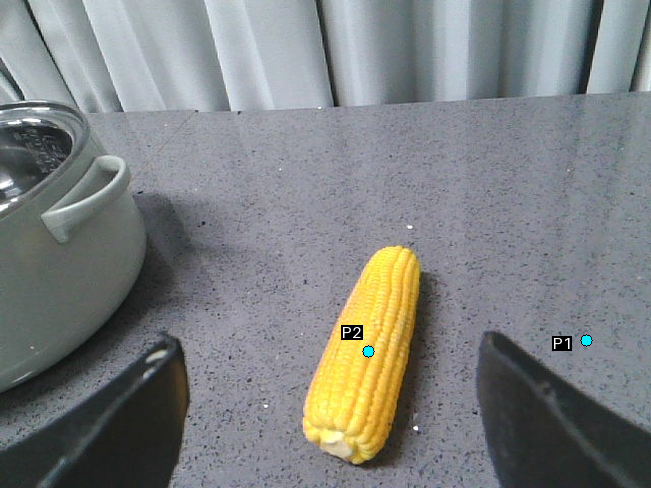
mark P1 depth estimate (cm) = 32.7
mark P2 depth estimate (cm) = 28.9
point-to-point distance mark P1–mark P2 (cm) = 14.9
